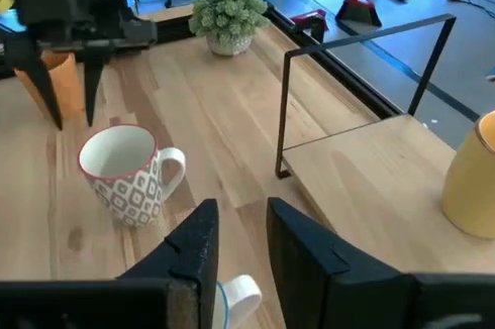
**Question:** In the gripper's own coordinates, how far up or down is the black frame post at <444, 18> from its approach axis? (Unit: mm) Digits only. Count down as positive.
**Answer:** -72

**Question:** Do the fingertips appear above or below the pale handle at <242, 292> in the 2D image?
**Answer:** above

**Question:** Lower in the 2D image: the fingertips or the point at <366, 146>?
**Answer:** the fingertips

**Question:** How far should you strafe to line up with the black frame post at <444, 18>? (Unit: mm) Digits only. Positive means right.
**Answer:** +243

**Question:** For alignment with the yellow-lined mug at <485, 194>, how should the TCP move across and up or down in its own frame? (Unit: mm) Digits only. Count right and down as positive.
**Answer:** (+222, +72)

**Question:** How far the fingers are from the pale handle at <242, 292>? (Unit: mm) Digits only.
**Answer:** 163

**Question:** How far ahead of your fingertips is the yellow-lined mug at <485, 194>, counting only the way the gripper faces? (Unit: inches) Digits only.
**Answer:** 6.0

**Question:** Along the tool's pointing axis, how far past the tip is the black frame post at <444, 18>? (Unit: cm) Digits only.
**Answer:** 28.9

